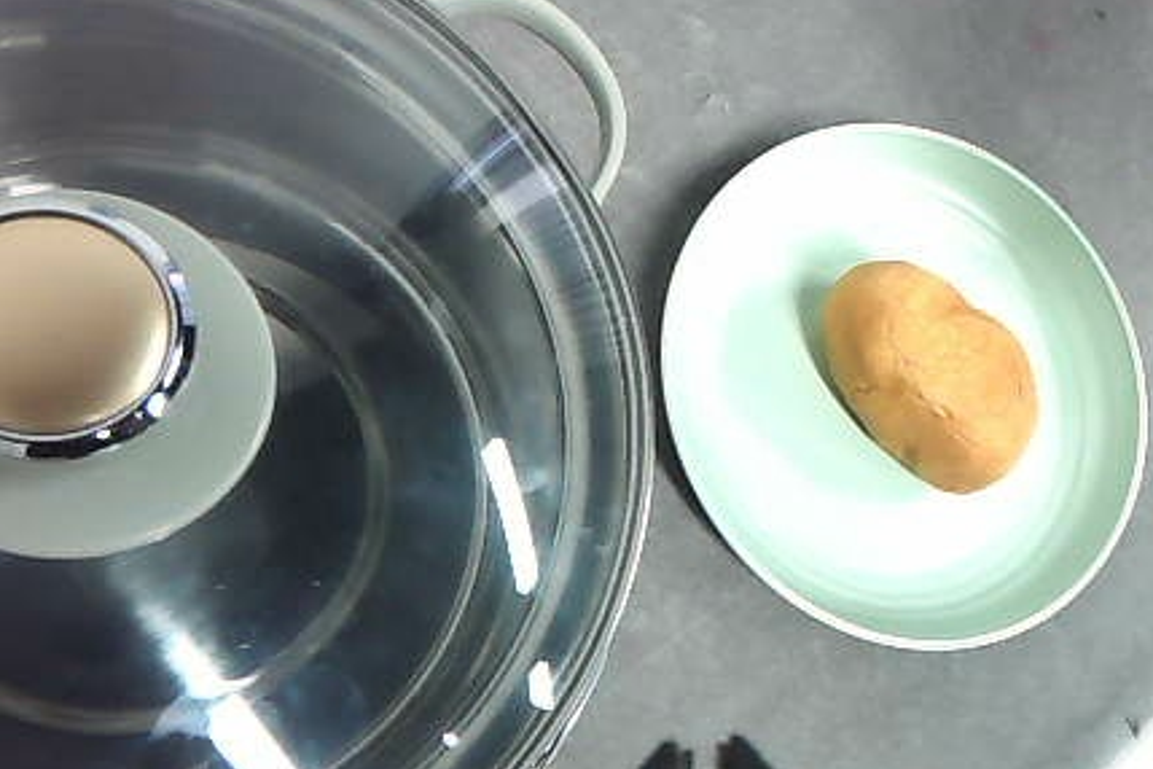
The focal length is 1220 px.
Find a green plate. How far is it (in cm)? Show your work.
Pixel: (904, 563)
Opposite edges: (782, 144), (1024, 627)
Apparent size = √((1024 − 782)² + (627 − 144)²) = 540 px
Physical size ≈ 20.5 cm
Depth = focal length × physical size ÷ apparent size = 1220 × 20.5 ÷ 540 = 46.3 cm
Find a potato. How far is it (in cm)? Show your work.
Pixel: (933, 372)
Opposite edges: (830, 296), (1023, 450)
Apparent size = √((1023 − 830)² + (450 − 296)²) = 247 px
Physical size ≈ 9.2 cm
Depth = focal length × physical size ÷ apparent size = 1220 × 9.2 ÷ 247 = 45.4 cm
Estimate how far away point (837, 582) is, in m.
0.457
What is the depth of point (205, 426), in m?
0.232
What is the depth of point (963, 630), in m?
0.459
